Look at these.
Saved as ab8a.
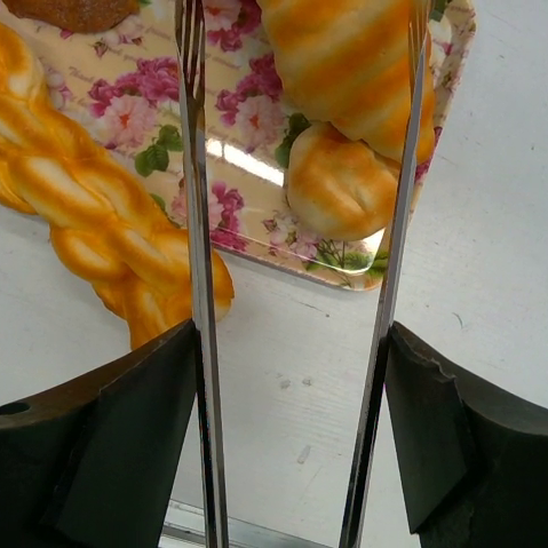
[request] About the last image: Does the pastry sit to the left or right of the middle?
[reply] left
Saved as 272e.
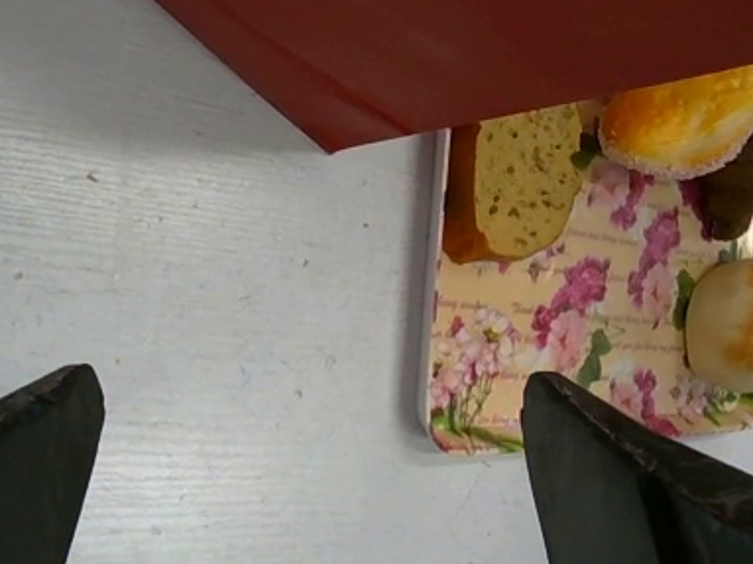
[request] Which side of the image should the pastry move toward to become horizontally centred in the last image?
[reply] left
